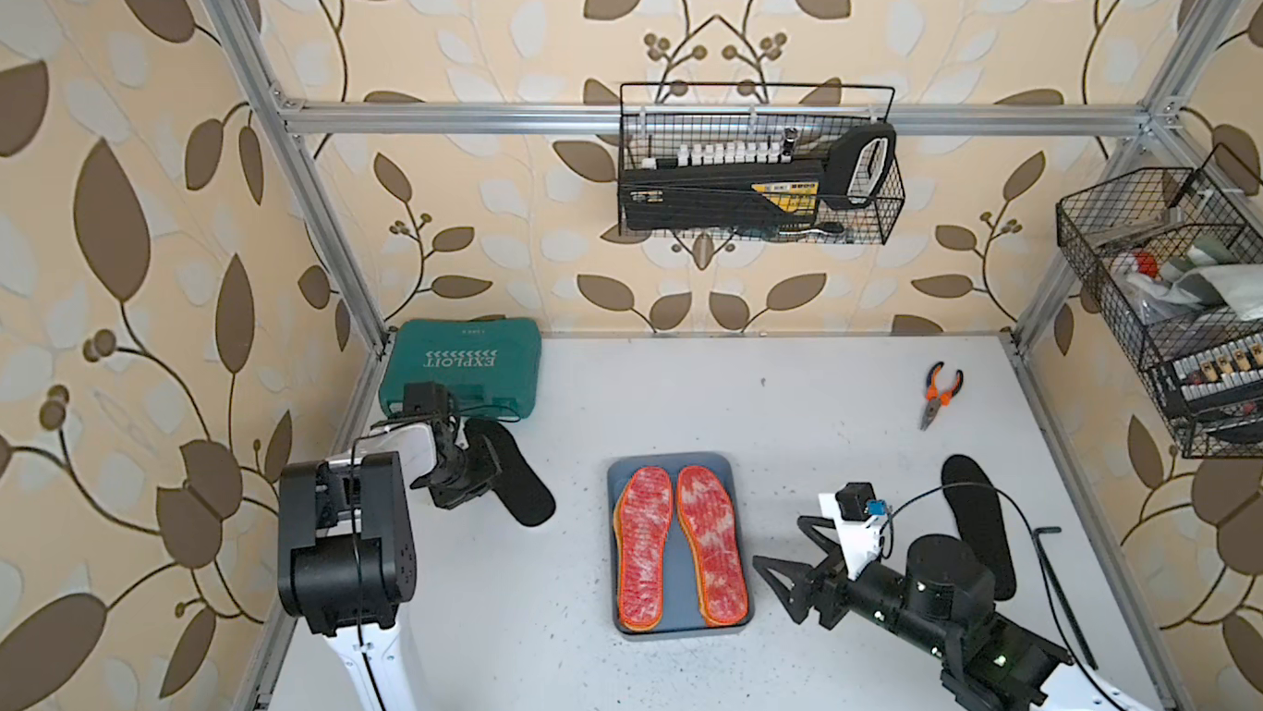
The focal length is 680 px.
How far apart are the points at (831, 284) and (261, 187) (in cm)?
88.7
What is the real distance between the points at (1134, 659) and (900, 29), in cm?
85.7
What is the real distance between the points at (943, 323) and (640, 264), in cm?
57.1
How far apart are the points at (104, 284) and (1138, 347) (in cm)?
106.9
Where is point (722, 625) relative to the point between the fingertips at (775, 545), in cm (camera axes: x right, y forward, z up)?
-4.8, 11.7, -12.7
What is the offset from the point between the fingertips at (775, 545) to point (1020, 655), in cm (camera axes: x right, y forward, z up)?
18.1, -17.8, -5.8
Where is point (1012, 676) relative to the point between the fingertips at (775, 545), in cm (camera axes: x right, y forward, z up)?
16.8, -18.9, -7.1
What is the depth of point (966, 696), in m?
0.587
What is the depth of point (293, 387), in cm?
101.8
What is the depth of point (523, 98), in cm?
93.1
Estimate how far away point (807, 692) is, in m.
0.849
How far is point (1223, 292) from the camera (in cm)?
66.1
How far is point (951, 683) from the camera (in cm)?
60.8
